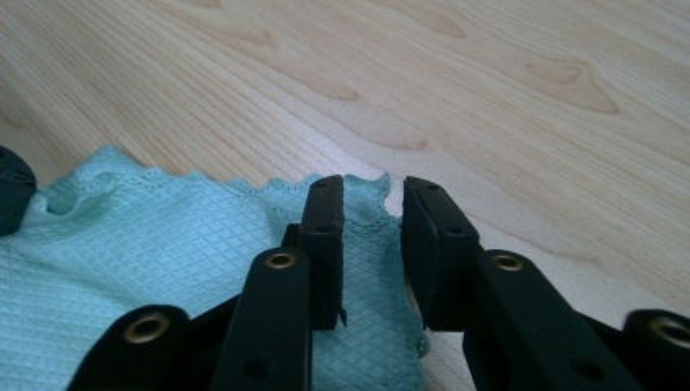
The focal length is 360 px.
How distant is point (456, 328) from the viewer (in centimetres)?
7.4

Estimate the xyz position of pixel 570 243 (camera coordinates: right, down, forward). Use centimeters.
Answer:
(7.2, 1.5, 11.2)

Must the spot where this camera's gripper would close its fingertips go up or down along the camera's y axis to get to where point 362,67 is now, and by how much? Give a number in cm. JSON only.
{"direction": "up", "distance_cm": 5.9}

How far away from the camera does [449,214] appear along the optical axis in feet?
0.254

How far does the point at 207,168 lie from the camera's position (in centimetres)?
12.5

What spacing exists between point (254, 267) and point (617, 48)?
176 millimetres

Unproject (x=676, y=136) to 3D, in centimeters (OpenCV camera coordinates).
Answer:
(12.3, -2.2, 13.1)

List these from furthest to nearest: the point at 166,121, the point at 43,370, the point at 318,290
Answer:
the point at 166,121 > the point at 43,370 > the point at 318,290

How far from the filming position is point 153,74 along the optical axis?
0.145m

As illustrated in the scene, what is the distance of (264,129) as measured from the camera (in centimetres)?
13.2

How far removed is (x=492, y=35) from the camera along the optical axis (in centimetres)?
15.4

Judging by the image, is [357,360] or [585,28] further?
[585,28]

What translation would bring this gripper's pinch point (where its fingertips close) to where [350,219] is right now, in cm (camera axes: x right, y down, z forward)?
(-0.7, 0.0, -1.4)

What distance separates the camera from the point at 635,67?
146 mm

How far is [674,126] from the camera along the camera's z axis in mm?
133

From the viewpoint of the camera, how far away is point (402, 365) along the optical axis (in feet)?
0.263

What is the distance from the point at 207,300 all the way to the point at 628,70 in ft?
0.589

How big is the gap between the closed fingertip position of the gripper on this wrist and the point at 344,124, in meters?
0.040

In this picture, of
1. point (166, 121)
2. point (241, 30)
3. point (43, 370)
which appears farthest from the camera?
point (241, 30)

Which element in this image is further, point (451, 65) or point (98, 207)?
point (451, 65)

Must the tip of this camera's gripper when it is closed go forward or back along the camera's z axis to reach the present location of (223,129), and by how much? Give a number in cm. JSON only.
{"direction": "forward", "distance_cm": 2.0}

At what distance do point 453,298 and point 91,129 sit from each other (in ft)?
0.459

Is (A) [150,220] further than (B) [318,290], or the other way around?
(A) [150,220]

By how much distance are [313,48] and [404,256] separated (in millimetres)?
103

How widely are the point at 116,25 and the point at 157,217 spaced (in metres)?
0.116

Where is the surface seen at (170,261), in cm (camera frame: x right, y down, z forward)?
(-4.4, 1.7, 8.8)

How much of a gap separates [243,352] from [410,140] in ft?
0.324
